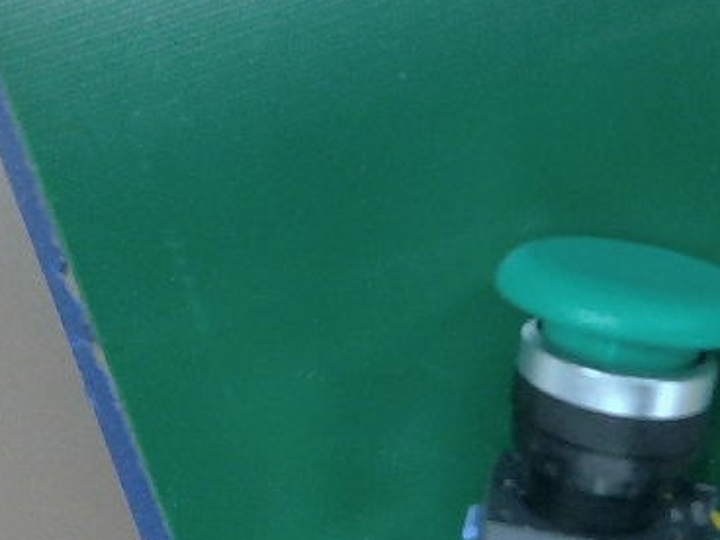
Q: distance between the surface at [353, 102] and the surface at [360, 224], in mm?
About 20 mm.
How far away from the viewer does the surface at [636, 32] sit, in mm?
About 135 mm.
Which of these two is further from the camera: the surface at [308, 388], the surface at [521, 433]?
The surface at [308, 388].
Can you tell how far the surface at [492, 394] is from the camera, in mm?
About 151 mm.
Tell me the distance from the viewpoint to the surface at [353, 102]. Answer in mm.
About 148 mm.
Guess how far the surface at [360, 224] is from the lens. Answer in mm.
About 151 mm.
